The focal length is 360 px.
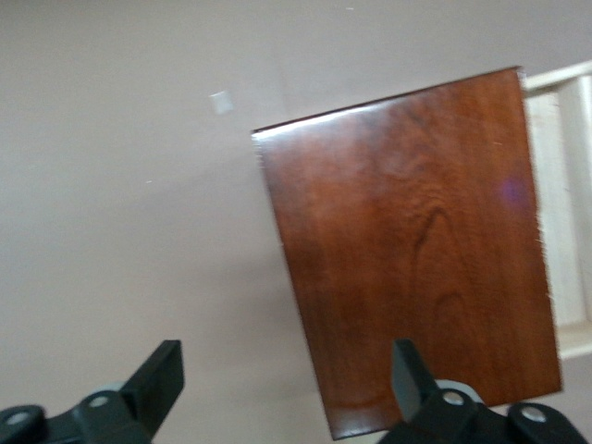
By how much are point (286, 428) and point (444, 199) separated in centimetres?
49.0

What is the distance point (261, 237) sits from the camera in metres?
0.56

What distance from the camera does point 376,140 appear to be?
0.34m

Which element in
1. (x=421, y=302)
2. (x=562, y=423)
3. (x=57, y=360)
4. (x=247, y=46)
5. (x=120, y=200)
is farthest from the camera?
(x=57, y=360)

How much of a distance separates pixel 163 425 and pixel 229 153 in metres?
0.48

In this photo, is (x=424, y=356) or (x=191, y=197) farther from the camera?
(x=191, y=197)

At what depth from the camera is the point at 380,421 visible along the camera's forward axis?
1.273ft

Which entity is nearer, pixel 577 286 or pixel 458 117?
pixel 458 117

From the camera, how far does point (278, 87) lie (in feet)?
1.73

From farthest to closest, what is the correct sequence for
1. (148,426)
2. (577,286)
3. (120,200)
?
(120,200) > (577,286) > (148,426)

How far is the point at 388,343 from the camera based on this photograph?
372 millimetres

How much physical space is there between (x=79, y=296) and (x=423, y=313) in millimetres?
532

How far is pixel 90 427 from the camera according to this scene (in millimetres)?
96

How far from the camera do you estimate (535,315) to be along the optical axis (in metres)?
0.37

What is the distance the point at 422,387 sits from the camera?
11.4 centimetres

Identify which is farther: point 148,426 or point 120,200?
point 120,200

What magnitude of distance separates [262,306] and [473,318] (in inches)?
12.69

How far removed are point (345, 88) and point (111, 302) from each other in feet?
1.65

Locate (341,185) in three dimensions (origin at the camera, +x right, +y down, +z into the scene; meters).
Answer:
(0.041, -0.039, 0.345)

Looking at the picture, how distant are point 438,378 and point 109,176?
53.0 centimetres

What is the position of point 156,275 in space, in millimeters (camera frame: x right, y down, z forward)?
(-228, 79, 574)

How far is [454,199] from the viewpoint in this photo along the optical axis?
1.139ft

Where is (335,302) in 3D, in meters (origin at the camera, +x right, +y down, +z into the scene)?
(0.037, 0.078, 0.365)
